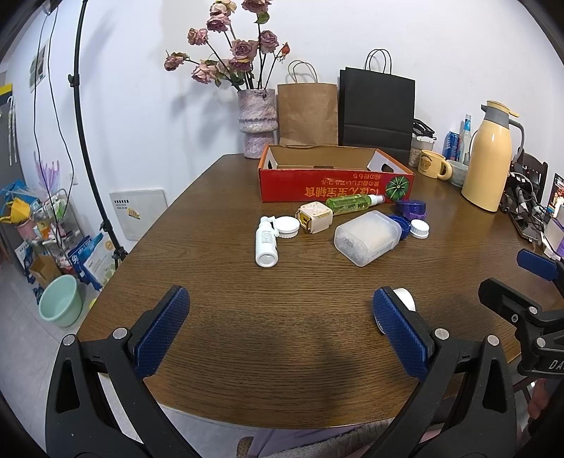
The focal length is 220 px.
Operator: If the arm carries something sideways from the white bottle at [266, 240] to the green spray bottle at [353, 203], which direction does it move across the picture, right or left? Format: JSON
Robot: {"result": "right"}
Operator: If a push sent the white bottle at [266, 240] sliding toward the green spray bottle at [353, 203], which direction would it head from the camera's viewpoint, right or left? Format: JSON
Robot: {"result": "right"}
